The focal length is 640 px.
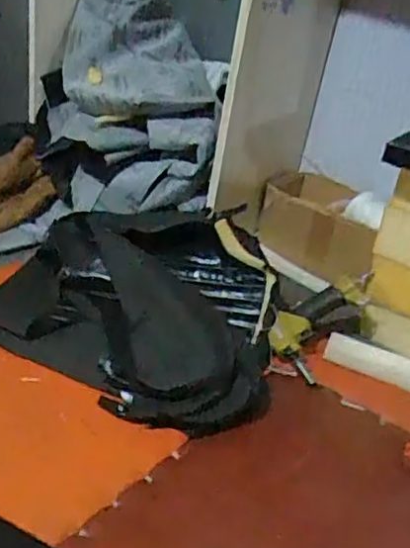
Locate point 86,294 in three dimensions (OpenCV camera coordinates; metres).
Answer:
(-0.196, 0.034, 1.043)

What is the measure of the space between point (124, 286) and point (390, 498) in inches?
20.04

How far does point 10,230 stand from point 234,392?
1.885 ft

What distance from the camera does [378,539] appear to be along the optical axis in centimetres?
77.1

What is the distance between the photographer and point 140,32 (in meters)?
1.368

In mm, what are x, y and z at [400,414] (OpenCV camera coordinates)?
(285, 208, 958)

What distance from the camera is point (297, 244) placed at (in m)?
1.403

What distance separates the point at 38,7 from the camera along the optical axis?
1294 millimetres

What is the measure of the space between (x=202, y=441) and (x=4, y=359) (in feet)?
1.048

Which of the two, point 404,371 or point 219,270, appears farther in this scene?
point 219,270

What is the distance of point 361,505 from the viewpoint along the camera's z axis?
31.98 inches

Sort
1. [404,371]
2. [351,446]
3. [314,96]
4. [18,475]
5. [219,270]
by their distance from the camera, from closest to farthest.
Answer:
[18,475] < [351,446] < [404,371] < [219,270] < [314,96]

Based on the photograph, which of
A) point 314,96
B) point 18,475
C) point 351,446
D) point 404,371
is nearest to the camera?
point 18,475

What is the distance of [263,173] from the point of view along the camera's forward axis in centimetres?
141.6

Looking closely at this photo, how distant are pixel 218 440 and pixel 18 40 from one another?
38.03 inches

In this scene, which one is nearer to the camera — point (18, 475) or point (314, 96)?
point (18, 475)

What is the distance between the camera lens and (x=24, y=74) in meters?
1.396

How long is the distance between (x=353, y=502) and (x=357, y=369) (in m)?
0.251

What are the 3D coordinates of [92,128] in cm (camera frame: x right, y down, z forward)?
(-22.1, -28.3, 124.9)

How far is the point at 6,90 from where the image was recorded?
142.6 cm

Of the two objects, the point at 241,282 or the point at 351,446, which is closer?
the point at 351,446

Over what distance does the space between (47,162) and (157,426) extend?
2.218ft

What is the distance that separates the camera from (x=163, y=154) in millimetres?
1186
